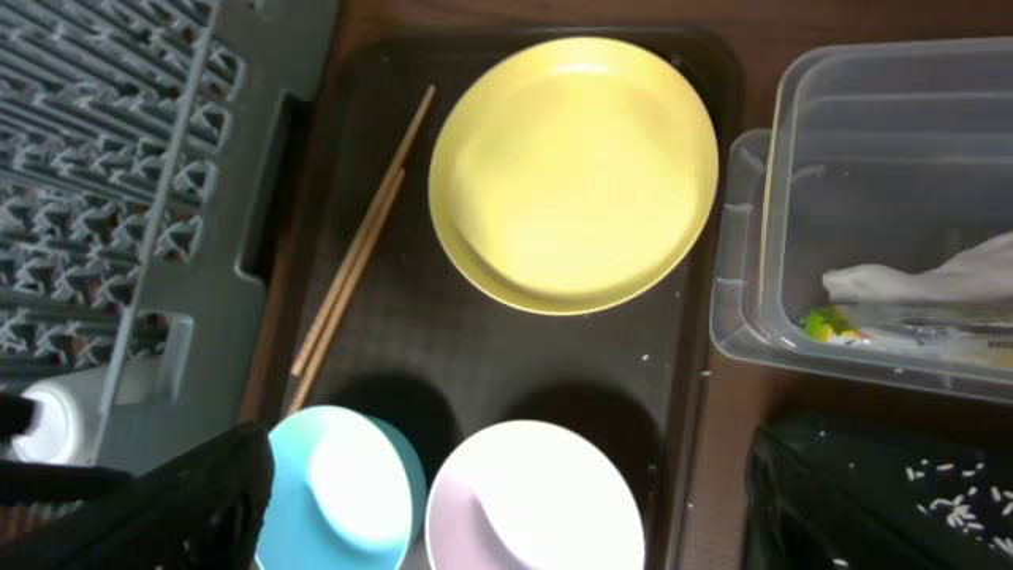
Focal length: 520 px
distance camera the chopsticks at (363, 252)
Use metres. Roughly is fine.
0.38

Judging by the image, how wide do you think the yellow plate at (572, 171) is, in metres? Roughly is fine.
0.19

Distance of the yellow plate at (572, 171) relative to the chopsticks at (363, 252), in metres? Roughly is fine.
0.16

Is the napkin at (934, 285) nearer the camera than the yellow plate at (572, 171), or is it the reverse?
napkin

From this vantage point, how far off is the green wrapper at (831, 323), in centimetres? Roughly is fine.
25

